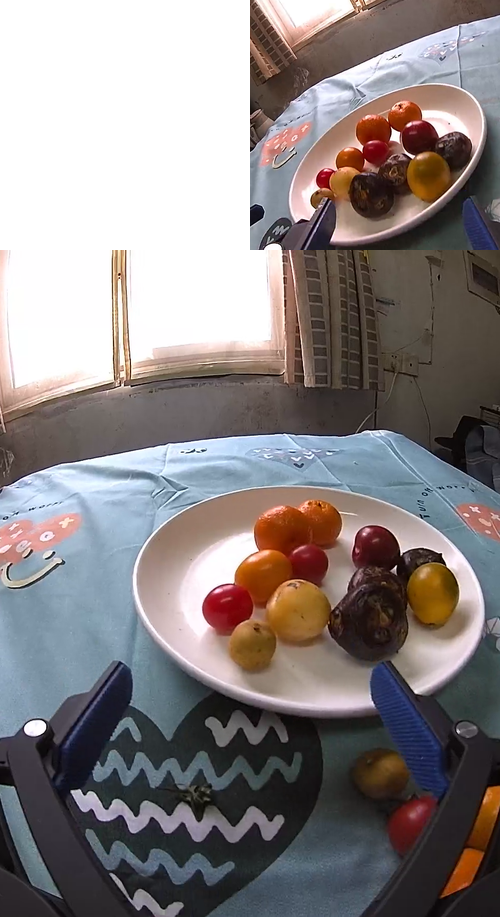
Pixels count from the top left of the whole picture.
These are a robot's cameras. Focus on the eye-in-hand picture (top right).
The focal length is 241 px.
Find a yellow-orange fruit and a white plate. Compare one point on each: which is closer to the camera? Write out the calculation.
Yellow-orange fruit: pixel (428, 170), depth ~ 20.3 cm
White plate: pixel (467, 104), depth ~ 27.7 cm
Compare the depths: 20.3 < 27.7
Closer: yellow-orange fruit
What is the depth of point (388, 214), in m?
0.227
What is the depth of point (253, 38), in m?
1.067
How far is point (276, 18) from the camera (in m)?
1.181
